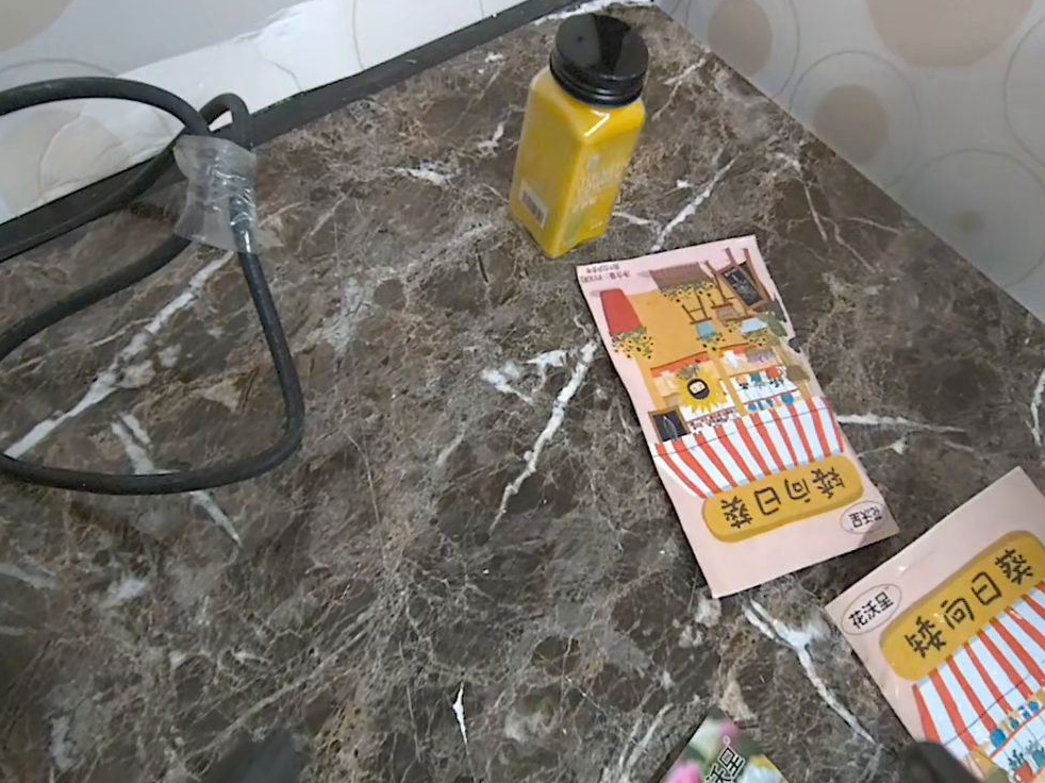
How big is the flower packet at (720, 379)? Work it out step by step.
Real size ≈ 17.0 cm
Opposite edges: (661, 252), (807, 566)
Size in the image = √((807 - 661)² + (566 - 252)²) = 346 px
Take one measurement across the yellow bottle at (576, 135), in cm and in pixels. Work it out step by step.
Real size ≈ 5.2 cm
Opposite edges: (523, 124), (632, 147)
Size in the image = √((632 - 523)² + (147 - 124)²) = 111 px
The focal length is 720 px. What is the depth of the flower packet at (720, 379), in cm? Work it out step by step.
Distance = focal length × real size / size in the image = 720 × 17.0 / 346 = 35.4 cm
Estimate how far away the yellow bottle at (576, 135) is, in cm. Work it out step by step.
Distance = focal length × real size / size in the image = 720 × 5.2 / 111 = 33.7 cm
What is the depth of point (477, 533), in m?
0.301
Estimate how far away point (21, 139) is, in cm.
33.6
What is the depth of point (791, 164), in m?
0.474
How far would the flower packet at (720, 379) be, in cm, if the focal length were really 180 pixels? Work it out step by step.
Distance = focal length × real size / size in the image = 180 × 17.0 / 346 = 8.8 cm
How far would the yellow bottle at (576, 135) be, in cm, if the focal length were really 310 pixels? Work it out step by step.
Distance = focal length × real size / size in the image = 310 × 5.2 / 111 = 14.5 cm
